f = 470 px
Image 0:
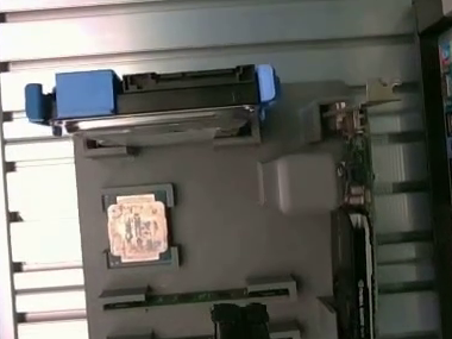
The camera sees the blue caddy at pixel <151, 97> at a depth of 0.22 m.
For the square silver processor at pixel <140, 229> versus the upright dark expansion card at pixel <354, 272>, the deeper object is the square silver processor.
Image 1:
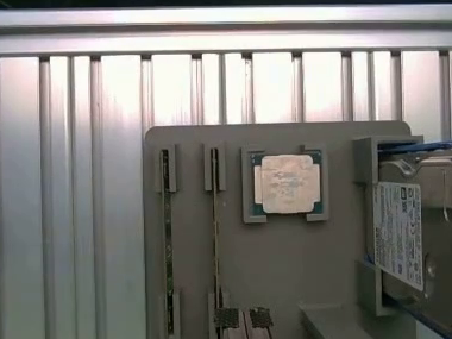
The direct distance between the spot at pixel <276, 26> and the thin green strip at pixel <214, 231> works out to 0.17 m.
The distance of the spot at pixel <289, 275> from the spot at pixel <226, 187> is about 0.08 m.
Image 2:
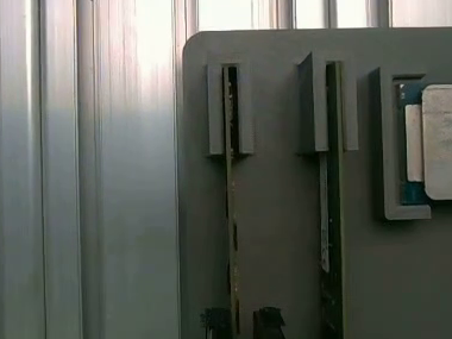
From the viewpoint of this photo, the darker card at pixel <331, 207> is 0.17 m away.
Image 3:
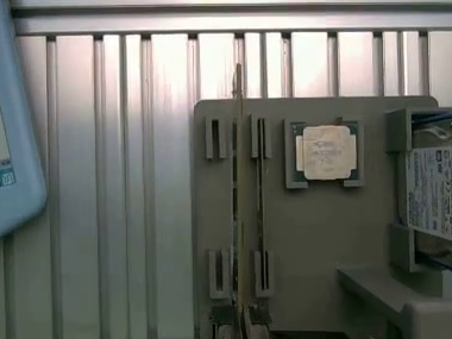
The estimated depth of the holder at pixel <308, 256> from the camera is 0.39 m.
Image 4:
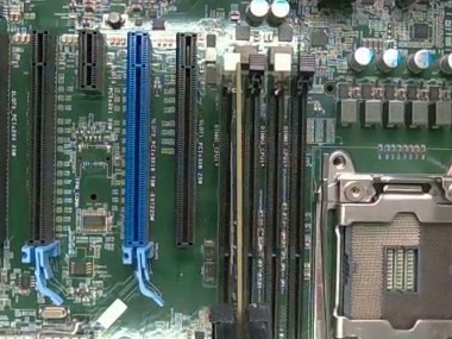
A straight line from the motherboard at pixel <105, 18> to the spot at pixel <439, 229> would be 0.17 m long.
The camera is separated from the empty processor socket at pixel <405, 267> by 0.21 m.
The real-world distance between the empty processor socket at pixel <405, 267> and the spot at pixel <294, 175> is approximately 0.06 m.
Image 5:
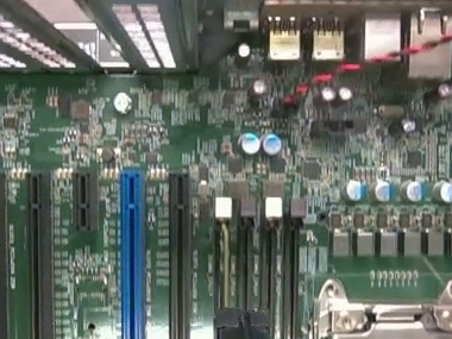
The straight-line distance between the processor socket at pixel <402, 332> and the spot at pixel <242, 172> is 0.10 m.
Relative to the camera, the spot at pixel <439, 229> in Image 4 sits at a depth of 0.21 m.
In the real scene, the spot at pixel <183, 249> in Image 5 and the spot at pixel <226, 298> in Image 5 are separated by 0.03 m, point to point.
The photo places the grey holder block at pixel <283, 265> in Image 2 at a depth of 0.18 m.
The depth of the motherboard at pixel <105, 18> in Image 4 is 0.20 m.
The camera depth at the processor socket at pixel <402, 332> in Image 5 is 0.21 m.
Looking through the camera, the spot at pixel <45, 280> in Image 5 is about 0.20 m away.
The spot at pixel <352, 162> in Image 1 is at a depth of 0.37 m.
